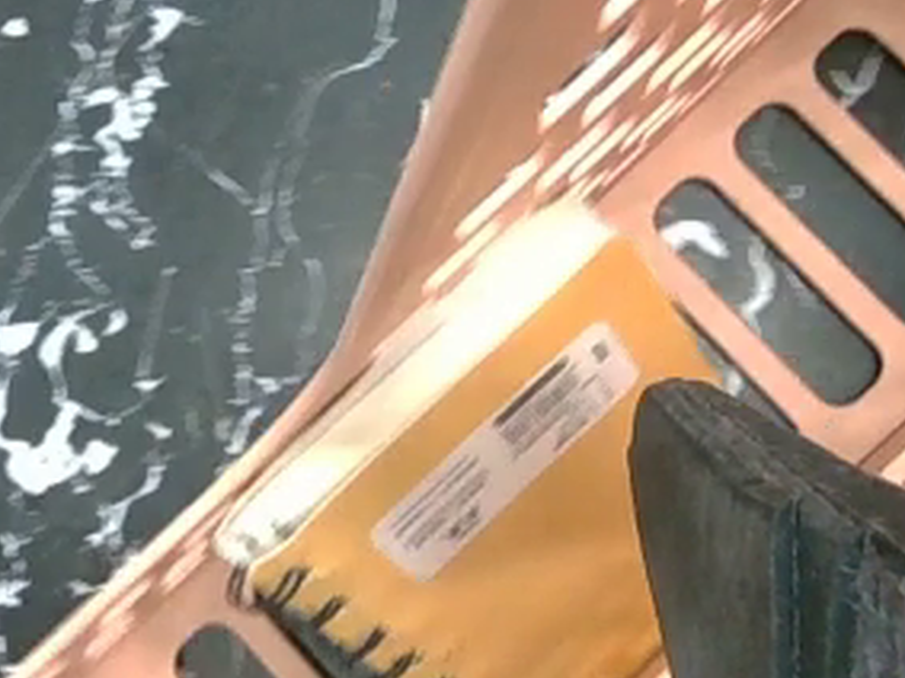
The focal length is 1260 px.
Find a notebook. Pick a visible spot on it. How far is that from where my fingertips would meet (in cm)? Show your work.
Where the fingertips would meet: pixel (272, 403), depth ~ 14.9 cm
Notebook: pixel (449, 529), depth ~ 20.6 cm
Forward = object depth - fingertip depth = 20.6 - 14.9 = 5.7 cm
Right of the fingertips ~ 2.6 cm
Down from the fingertips ~ 2.7 cm
Straight-line distance = sqrt(forward**2 + right**2 + down**2) = sqrt(5.7**2 + 2.6**2 + 2.7**2) = 6.8 cm
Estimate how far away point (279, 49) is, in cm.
29.2
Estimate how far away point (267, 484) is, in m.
0.194
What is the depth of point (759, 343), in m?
0.267
